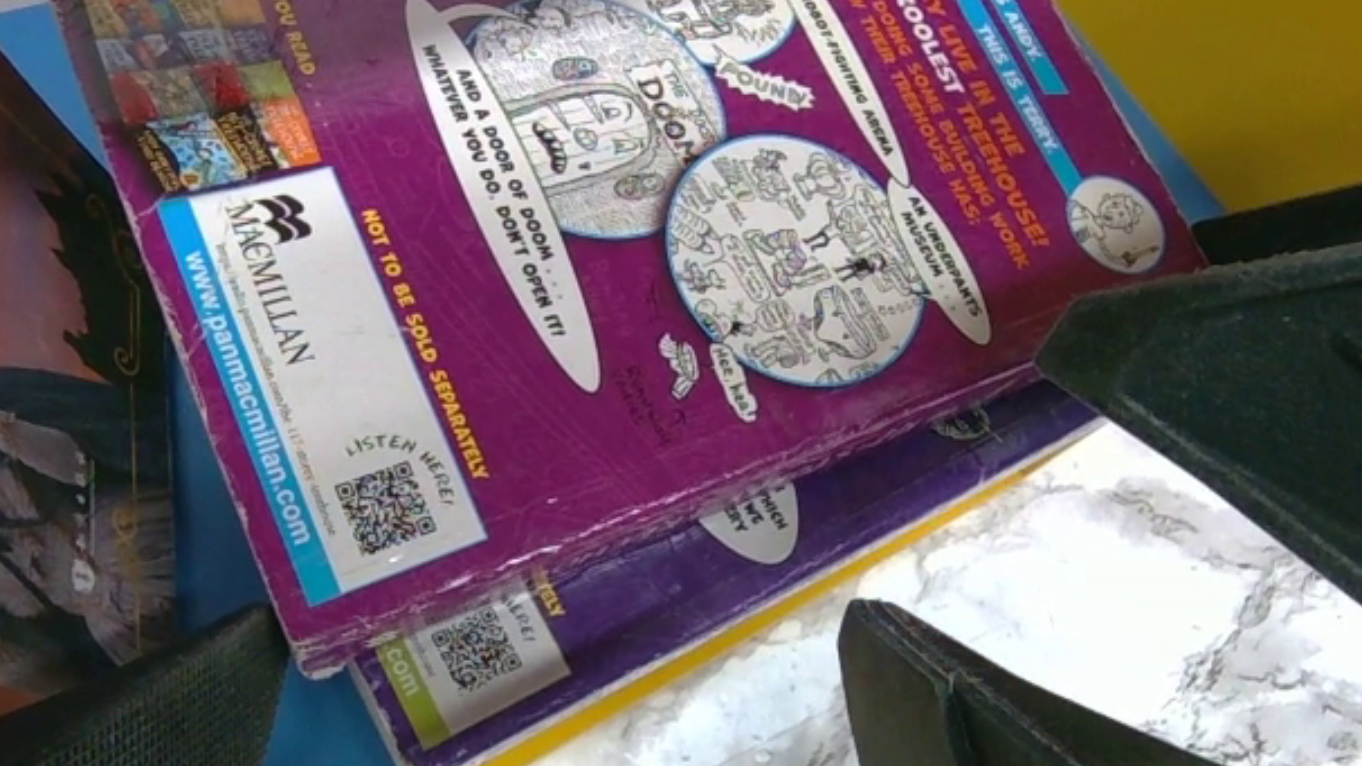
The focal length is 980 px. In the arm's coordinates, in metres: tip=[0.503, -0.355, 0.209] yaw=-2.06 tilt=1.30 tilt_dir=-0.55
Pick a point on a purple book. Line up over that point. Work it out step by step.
Purple book: pixel (616, 221)
Going straight down, the gripper lands at: (539, 661)
Offset right in the image ≈ 0.007 m
Offset up in the image ≈ 0.070 m
Image right, in the arm's axes = (cos(yaw), sin(yaw)) = (cos(-2.06), sin(-2.06)) = (-0.470, -0.883)
Image up, in the arm's axes = (-sin(yaw), cos(yaw)) = (0.883, -0.470)
Move = offset right × image right + offset up × image up = 0.007 × (-0.470, -0.883) + 0.070 × (0.883, -0.470) = (0.059, -0.039) m
Target = tip + move = (0.503, -0.355) + (0.059, -0.039) = (0.562, -0.394) m
Length of the move = √(0.059² + (-0.039)²) = 0.071 m
Lined up to begin with (within 0.02 m)? 0.071 ≥ 0.02, so no
